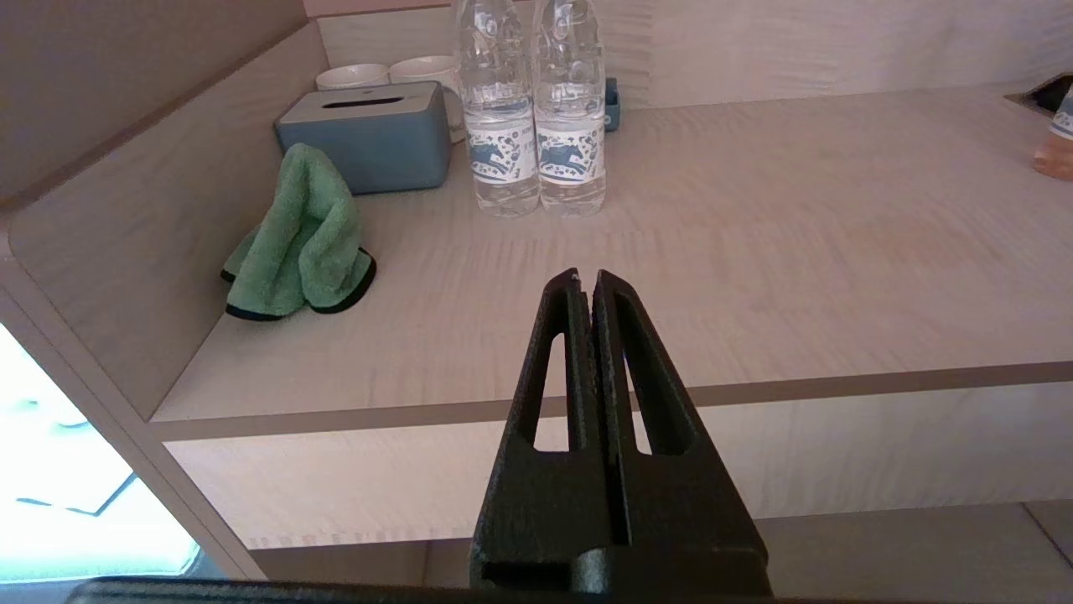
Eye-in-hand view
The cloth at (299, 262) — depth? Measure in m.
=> 0.433
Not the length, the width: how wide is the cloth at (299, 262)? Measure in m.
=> 0.094
